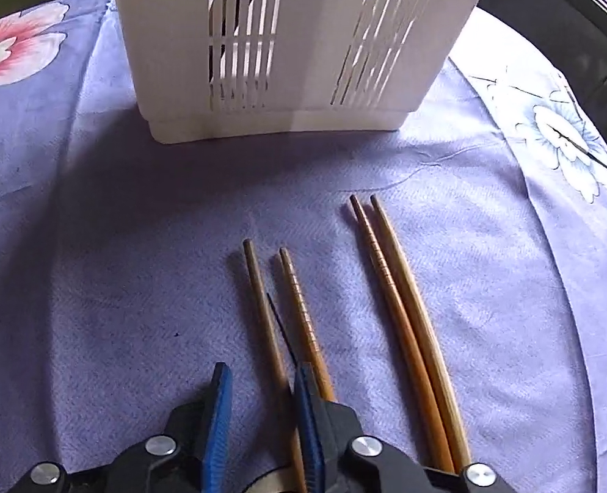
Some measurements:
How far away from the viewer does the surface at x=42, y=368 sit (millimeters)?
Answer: About 109 millimeters.
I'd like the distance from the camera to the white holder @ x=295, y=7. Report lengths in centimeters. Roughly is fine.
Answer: About 11 centimeters.
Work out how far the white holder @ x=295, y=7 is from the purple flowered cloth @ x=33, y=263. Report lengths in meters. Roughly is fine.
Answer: About 0.14 meters.
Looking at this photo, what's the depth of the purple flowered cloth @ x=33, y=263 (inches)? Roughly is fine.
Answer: About 5 inches.
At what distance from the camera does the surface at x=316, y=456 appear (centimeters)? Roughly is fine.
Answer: About 8 centimeters.
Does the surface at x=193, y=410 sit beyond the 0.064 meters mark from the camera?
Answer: Yes.
